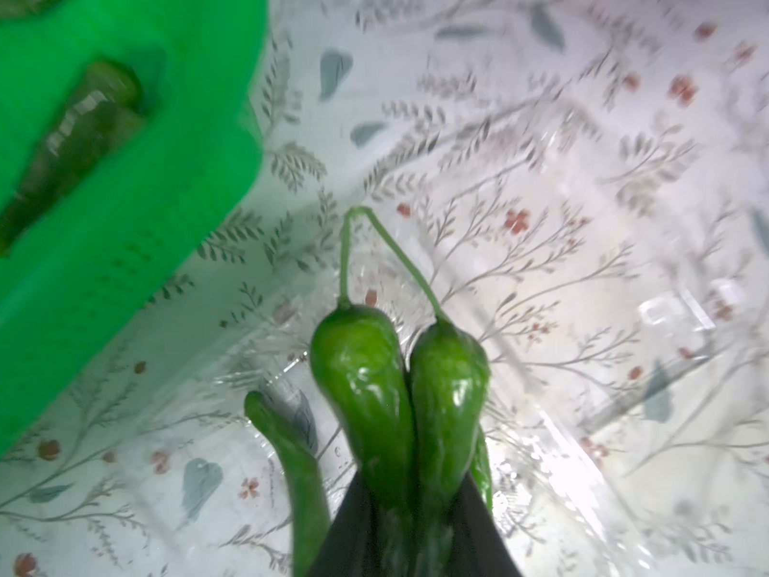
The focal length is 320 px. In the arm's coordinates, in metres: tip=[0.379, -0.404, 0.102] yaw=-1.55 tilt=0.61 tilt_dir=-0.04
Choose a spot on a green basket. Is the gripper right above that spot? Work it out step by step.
Green basket: pixel (40, 305)
Spot straight below the gripper: (409, 470)
Offset right in the picture: about -0.098 m
Offset up in the picture: about 0.044 m
Picture right, in the arm's axes = (cos(yaw), sin(yaw)) = (cos(-1.55), sin(-1.55)) = (0.021, -1.000)
Picture up, in the arm's axes = (-sin(yaw), cos(yaw)) = (1.000, 0.021)
Move = offset right * picture right + offset up * picture up = -0.098 * (0.021, -1.000) + 0.044 * (1.000, 0.021) = (0.042, 0.099) m
Target = tip + move = (0.379, -0.404) + (0.042, 0.099) = (0.421, -0.305) m
Distance to move = sqrt(0.042^2 + 0.099^2) = 0.108 m
Lined up (within 0.02 m)? 0.108 >= 0.02, so no
